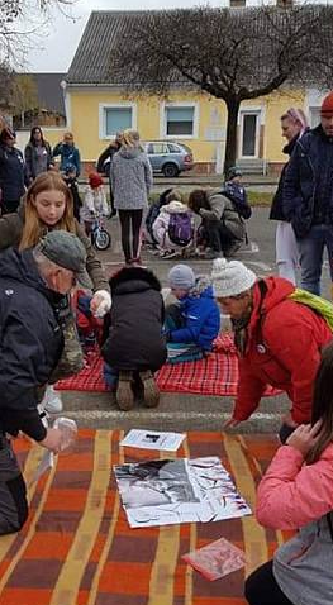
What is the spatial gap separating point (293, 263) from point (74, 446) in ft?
9.01

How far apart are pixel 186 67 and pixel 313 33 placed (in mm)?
3666

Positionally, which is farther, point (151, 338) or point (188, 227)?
point (188, 227)

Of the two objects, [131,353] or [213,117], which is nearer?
[131,353]

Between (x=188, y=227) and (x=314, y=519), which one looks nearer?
(x=314, y=519)

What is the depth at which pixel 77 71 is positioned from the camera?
3069 centimetres

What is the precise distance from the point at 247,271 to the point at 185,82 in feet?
76.6

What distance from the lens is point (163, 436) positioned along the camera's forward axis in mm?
4050

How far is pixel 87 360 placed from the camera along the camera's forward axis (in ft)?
17.9

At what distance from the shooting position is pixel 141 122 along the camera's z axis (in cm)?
3095

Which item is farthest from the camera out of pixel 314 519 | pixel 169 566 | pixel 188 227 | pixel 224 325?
pixel 188 227

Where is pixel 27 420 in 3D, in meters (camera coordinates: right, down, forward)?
(-0.53, 0.45, 2.73)

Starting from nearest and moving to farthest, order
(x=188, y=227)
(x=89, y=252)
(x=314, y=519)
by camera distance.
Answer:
(x=314, y=519) → (x=89, y=252) → (x=188, y=227)

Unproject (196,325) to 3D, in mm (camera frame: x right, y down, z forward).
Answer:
(237, 183, 5561)

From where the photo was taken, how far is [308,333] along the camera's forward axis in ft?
10.6

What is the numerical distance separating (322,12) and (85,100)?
13.0 meters

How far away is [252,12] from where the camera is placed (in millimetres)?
22184

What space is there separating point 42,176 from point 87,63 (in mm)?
28898

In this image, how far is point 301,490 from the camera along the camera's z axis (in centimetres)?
208

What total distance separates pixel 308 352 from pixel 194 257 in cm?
720

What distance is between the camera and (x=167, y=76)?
21.4 meters

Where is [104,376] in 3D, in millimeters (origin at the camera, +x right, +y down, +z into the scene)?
(-430, 514, 4944)

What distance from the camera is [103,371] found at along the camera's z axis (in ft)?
16.8
